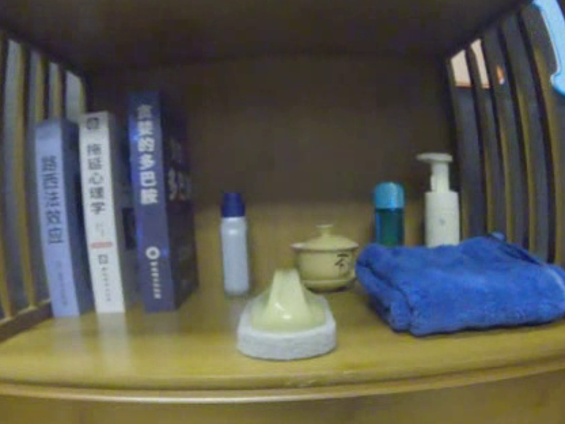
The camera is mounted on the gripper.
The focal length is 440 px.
camera range gap the pump bottle at column 439, row 201 over the surface at column 273, row 367 ... 0.261 m
distance from camera to the teal bottle at column 387, row 212 ... 0.531 m
camera depth of the folded blue towel at column 463, row 284 ... 0.330 m
camera range to the surface at column 241, row 328 ... 0.315 m
3D dist the pump bottle at column 439, row 201 to the lidded cup at column 323, row 257 ... 0.171 m
3D distance between the countertop at column 136, row 352 and the surface at column 241, row 328 ... 0.087 m
true distance the small white bottle at column 235, row 245 to the folded blue towel at column 463, row 284 ... 0.281 m
depth reading for the small white bottle at column 235, row 245 ... 0.525 m
